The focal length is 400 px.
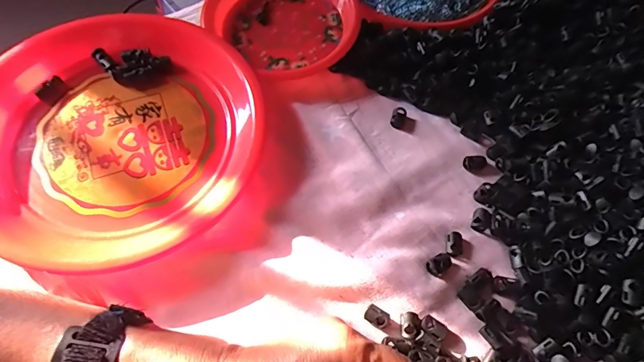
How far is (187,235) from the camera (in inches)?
12.27

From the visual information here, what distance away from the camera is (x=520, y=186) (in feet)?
1.208

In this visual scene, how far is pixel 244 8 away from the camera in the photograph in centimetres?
44.6

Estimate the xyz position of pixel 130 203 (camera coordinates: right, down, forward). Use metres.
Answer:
(-0.161, 0.019, 0.340)

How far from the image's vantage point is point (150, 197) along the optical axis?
0.344 metres

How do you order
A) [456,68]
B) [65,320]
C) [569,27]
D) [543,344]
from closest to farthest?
[65,320] → [543,344] → [456,68] → [569,27]

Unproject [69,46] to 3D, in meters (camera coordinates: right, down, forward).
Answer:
(-0.245, -0.130, 0.391)

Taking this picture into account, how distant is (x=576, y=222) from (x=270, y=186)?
26.1 cm

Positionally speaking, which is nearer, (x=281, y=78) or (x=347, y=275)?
(x=347, y=275)

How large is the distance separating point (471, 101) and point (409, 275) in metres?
0.200

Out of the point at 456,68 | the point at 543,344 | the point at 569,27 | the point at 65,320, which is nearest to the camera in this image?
the point at 65,320

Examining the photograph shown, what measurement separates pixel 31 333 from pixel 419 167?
31.9 centimetres

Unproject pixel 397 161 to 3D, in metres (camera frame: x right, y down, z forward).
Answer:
(0.071, -0.018, 0.383)

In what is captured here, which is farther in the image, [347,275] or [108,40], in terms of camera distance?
[108,40]

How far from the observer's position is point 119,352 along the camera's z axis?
24.2 centimetres

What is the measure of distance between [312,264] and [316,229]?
3.2cm

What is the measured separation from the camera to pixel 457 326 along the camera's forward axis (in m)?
0.320

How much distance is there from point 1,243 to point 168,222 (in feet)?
0.385

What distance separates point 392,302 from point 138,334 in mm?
186

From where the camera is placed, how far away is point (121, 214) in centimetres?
33.7

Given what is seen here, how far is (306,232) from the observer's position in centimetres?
34.4

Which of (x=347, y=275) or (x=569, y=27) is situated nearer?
(x=347, y=275)

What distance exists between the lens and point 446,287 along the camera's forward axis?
331 mm
